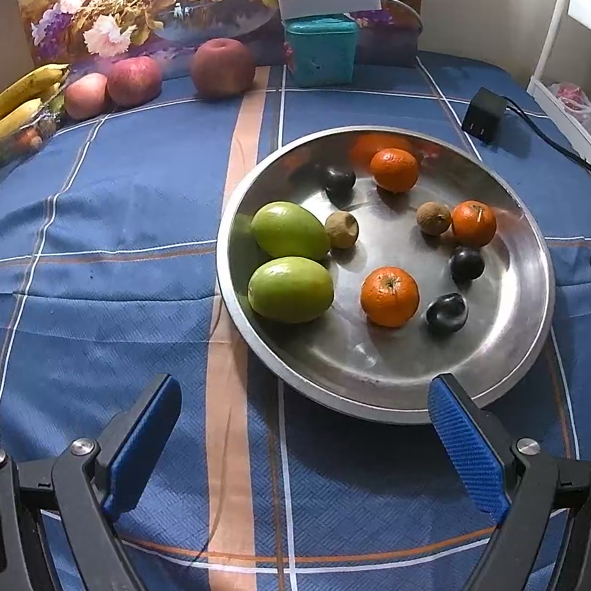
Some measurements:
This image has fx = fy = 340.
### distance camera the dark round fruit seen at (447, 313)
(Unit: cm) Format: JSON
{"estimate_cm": 19.3}

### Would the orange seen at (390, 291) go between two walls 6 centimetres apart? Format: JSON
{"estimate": true}

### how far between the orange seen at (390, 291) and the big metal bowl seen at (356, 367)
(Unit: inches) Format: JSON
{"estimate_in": 2.0}

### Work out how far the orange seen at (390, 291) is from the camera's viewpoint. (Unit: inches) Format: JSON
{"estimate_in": 7.5}

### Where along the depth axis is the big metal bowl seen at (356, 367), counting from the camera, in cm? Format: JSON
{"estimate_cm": 19.8}

